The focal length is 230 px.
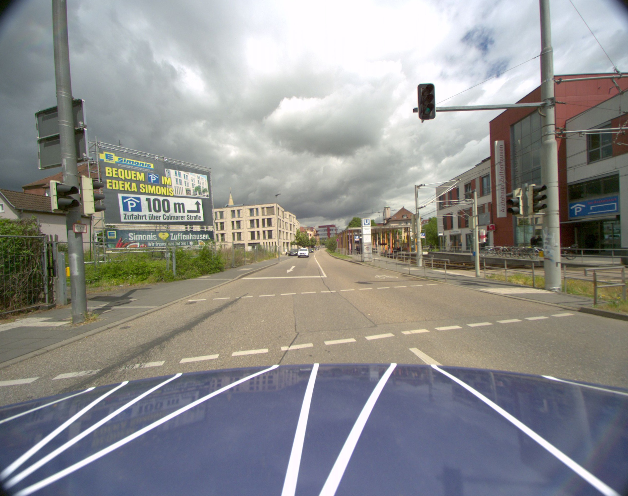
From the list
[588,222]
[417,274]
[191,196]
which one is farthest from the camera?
[588,222]

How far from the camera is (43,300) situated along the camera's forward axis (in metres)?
6.23

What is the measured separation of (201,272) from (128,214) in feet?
17.1

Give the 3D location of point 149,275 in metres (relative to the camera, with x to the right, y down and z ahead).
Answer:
(-7.98, 1.33, 11.19)

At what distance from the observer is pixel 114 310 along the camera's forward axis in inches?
256

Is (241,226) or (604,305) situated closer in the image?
(604,305)

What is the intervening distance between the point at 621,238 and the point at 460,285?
19.5 m

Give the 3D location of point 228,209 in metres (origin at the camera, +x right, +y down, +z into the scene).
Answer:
(-25.43, -11.33, 68.17)

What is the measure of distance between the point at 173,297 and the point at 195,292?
0.82 metres

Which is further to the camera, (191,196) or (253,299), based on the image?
(191,196)

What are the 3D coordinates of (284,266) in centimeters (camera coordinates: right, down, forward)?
(-251, 163, 1961)

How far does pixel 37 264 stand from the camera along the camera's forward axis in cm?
609

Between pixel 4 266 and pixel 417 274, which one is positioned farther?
pixel 417 274

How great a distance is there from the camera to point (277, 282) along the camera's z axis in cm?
1131

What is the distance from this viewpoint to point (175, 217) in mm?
14931

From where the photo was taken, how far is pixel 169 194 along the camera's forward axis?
14646 mm

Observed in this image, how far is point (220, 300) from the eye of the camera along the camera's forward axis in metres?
7.69

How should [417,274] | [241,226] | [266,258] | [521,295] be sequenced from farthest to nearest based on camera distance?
[241,226] > [266,258] > [417,274] > [521,295]

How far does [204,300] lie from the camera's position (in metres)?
7.64

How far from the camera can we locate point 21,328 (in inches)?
206

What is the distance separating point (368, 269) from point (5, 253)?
15.6 meters

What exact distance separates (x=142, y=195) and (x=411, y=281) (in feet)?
51.5

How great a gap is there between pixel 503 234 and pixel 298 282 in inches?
1121
